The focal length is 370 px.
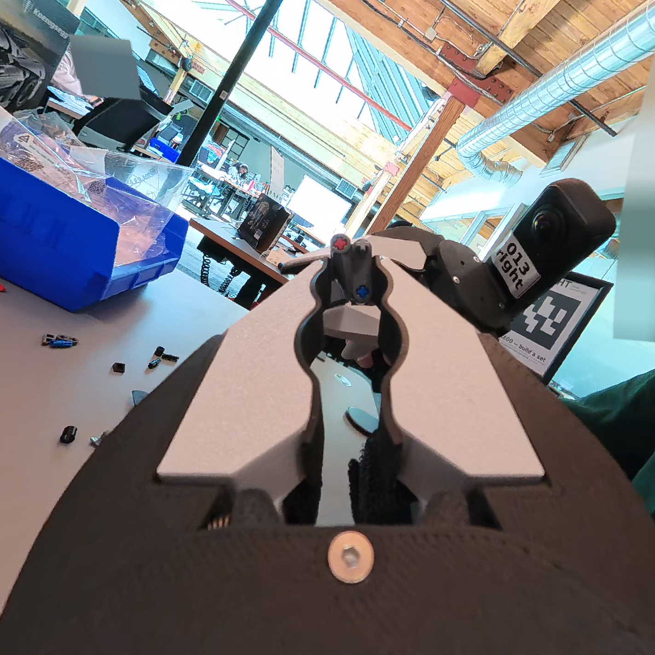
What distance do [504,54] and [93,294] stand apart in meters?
4.116

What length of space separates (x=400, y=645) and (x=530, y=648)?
15 millimetres

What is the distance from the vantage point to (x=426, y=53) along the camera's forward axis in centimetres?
362.1

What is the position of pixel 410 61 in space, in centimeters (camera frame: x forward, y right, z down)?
(362.1, 88.0, -280.7)

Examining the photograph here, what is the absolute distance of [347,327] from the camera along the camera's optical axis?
0.617ft

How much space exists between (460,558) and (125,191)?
0.596 meters

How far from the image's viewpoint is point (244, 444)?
7.1 cm

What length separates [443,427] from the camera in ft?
0.233

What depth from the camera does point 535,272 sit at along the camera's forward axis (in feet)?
0.743

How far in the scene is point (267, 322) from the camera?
0.100m

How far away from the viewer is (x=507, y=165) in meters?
4.330

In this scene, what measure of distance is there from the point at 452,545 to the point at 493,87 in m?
4.703

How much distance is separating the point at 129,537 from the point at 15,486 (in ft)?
0.677

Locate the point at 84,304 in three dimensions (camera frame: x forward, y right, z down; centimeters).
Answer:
(37.0, -23.0, -2.5)

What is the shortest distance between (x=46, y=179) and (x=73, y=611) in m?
0.398

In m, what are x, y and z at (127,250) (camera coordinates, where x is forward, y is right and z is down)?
(0.454, -0.236, -0.096)

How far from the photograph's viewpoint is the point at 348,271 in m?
0.133

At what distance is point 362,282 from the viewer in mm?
135
